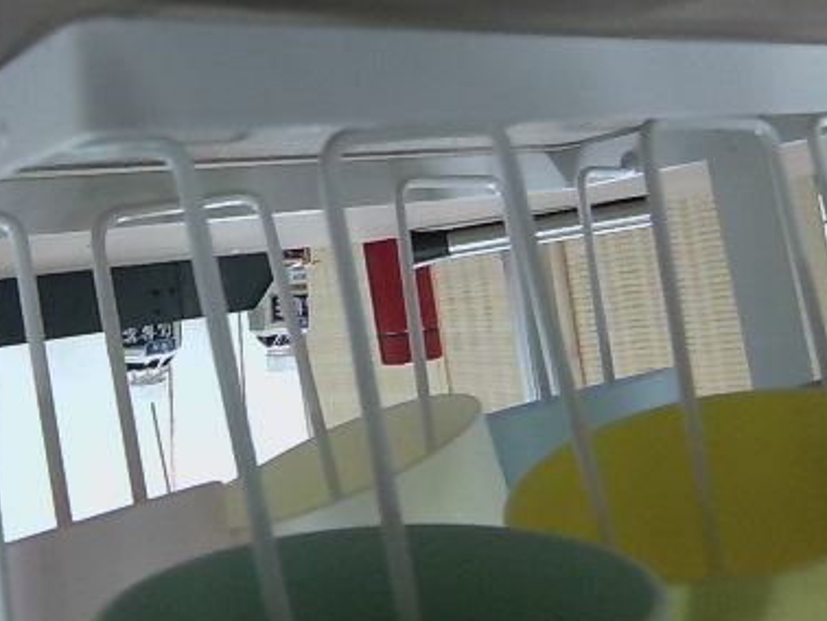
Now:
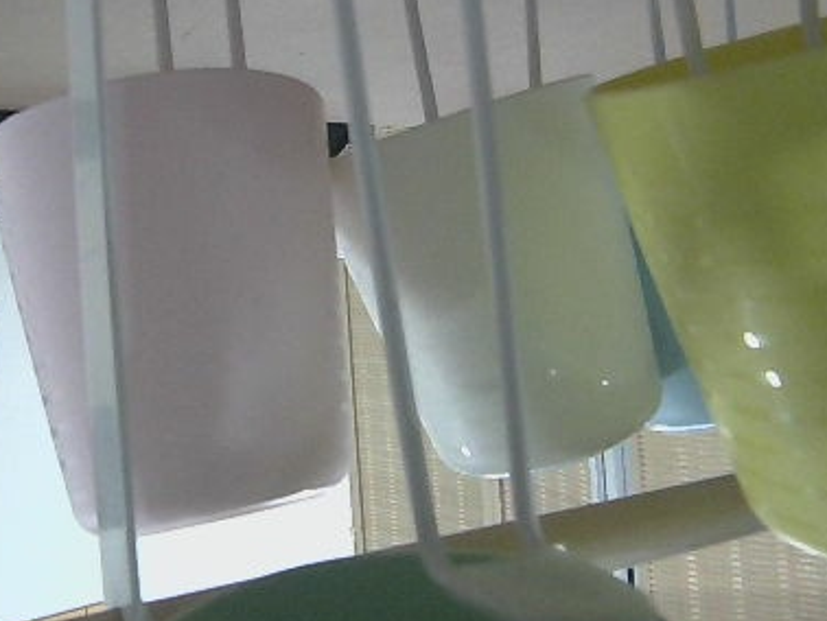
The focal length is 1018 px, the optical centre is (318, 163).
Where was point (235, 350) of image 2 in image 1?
out of view
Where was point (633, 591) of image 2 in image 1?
out of view
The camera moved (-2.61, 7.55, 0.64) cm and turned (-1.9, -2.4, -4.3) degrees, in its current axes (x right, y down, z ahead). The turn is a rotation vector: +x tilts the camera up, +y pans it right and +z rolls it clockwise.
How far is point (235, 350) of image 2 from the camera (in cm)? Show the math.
Match in image 1: out of view, so can't triangulate
Depth ~ 18.9 cm
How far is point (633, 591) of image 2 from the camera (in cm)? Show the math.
Match in image 1: out of view, so can't triangulate
Depth ~ 15.5 cm
